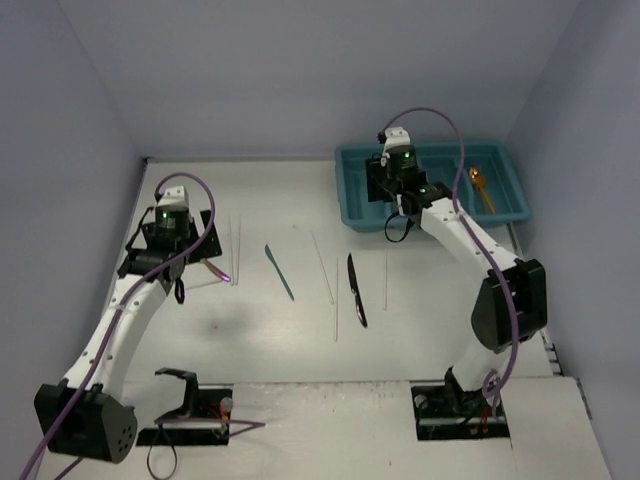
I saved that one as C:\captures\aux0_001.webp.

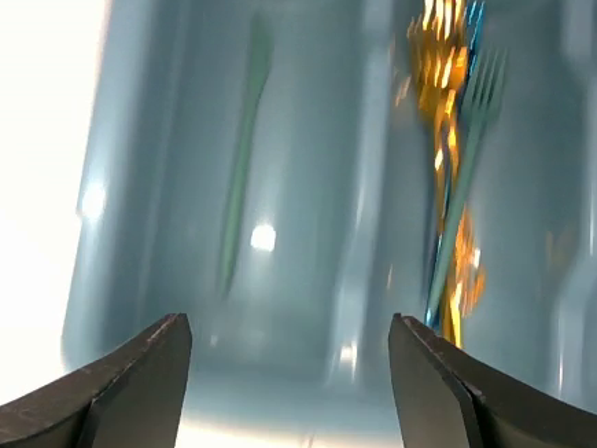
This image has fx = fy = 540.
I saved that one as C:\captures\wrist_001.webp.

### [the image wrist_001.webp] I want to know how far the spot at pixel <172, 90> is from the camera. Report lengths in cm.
30.0 cm.

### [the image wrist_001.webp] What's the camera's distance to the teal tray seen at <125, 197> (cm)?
25.6 cm.

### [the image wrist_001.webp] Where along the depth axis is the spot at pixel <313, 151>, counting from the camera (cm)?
33.6 cm.

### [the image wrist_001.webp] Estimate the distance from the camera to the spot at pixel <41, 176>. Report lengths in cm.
33.9 cm.

